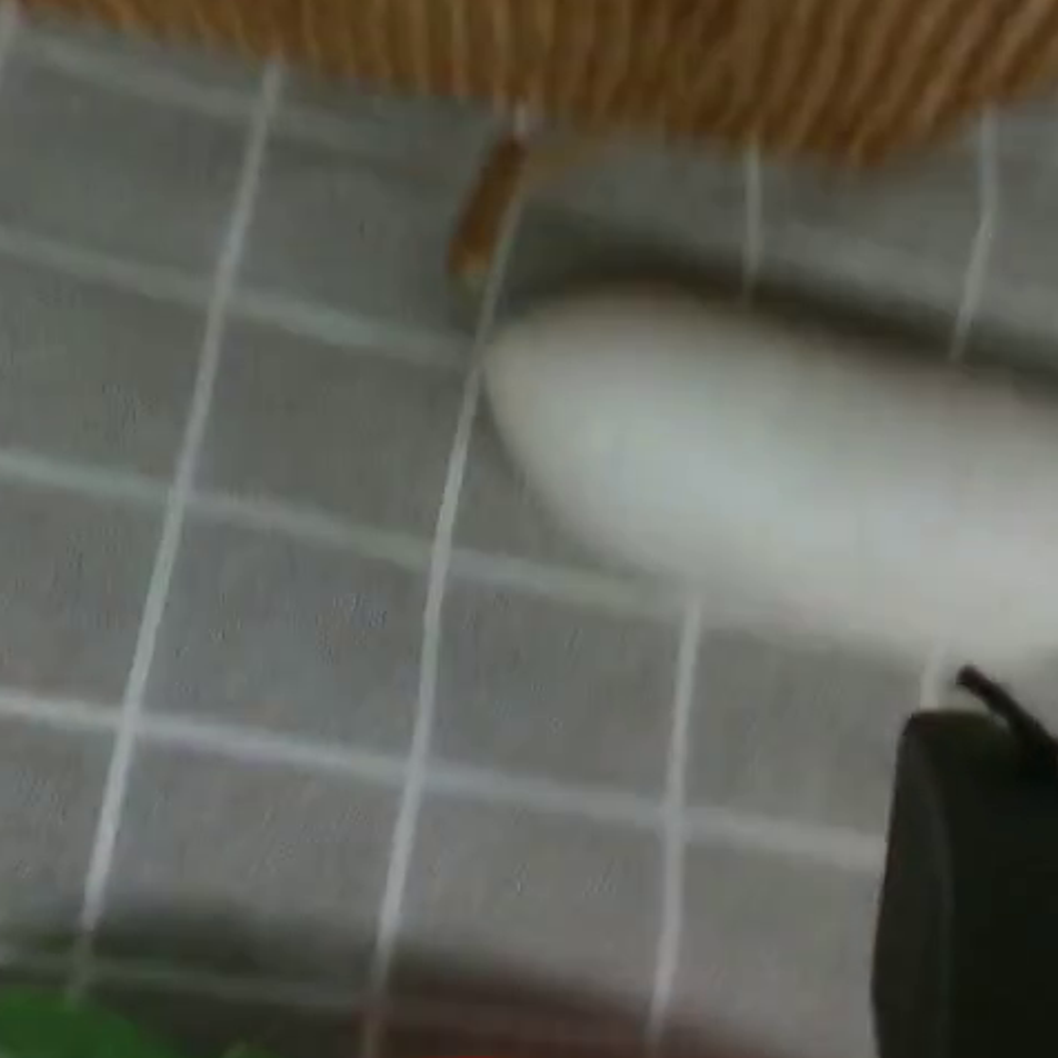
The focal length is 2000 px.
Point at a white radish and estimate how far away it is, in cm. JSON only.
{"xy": [892, 496], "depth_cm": 34.9}
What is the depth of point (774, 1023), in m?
0.352
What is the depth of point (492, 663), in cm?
35.5
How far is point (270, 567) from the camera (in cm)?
34.8
